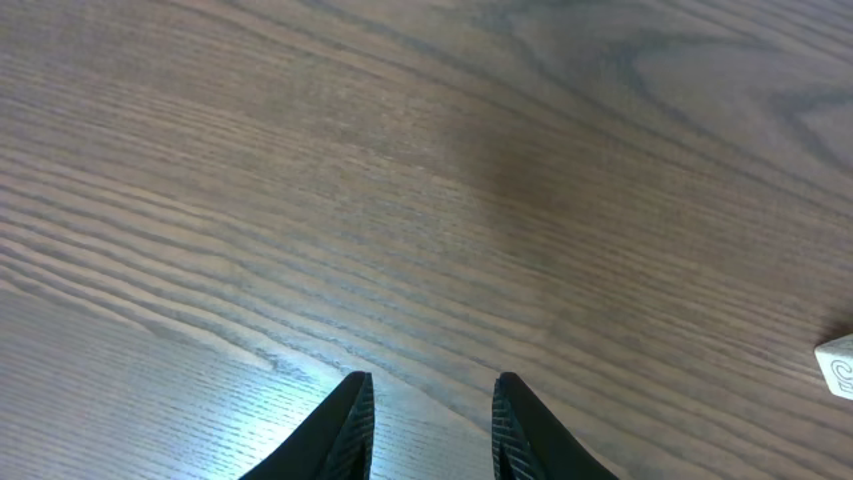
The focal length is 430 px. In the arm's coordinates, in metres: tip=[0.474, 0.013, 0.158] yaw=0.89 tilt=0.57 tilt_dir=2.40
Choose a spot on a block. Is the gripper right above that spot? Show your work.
Block: at (833, 354)
Going straight down, the gripper lands at: (417, 328)
Gap right in the image ≈ 0.245 m
Gap up in the image ≈ -0.013 m
Image right, in the arm's axes = (cos(yaw), sin(yaw)) = (cos(0.89), sin(0.89)) = (0.629, 0.777)
Image up, in the arm's axes = (-sin(yaw), cos(yaw)) = (-0.777, 0.629)
Move = gap right * image right + gap up * image up = 0.245 * (0.629, 0.777) + (-0.013) * (-0.777, 0.629) = (0.164, 0.182) m
New position = tip + move = (0.474, 0.013) + (0.164, 0.182) = (0.638, 0.195) m
Distance to move = sqrt(0.164^2 + 0.182^2) = 0.245 m
Lined up (within 0.02 m)? 0.245 >= 0.02, so no
